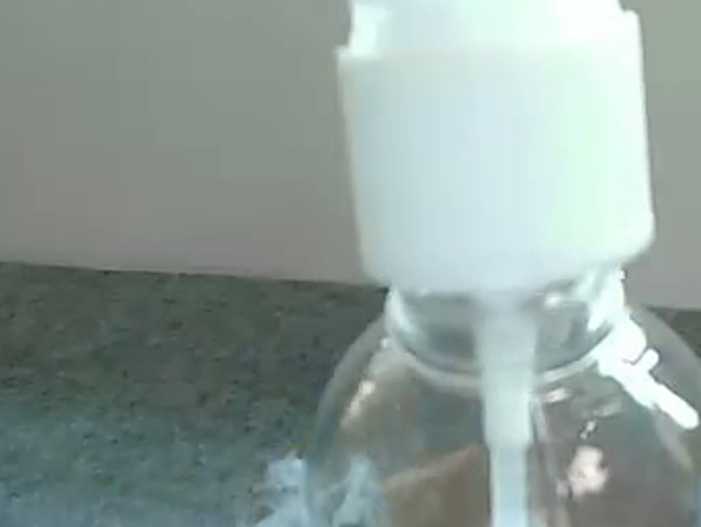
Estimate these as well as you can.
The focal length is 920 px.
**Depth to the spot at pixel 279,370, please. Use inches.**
~16.7 in

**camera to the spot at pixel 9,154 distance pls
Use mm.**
~512 mm

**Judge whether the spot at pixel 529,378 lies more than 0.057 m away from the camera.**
Yes

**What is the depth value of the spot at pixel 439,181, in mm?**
~85 mm

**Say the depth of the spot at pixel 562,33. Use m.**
~0.082 m

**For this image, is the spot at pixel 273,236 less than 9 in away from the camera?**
No

